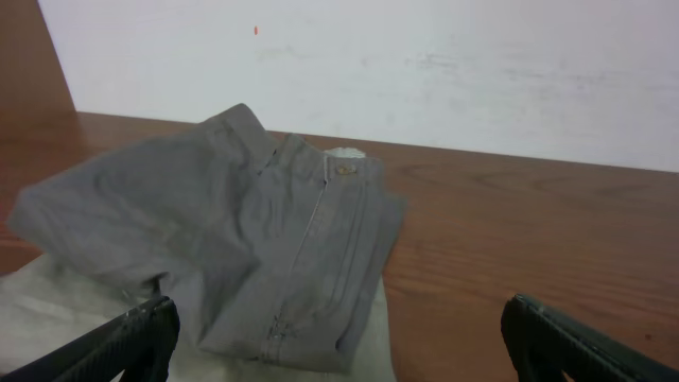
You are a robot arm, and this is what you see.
I need the approach-axis distance from the fingertips to the grey trousers at (x=215, y=216). Use inches. -> Along the gripper's pointing direction, the grey trousers at (x=215, y=216) lies ahead of the fingertips by 8.0 inches.
so is the grey trousers at (x=215, y=216) left of the tool tip or what
(yes/no) -> yes
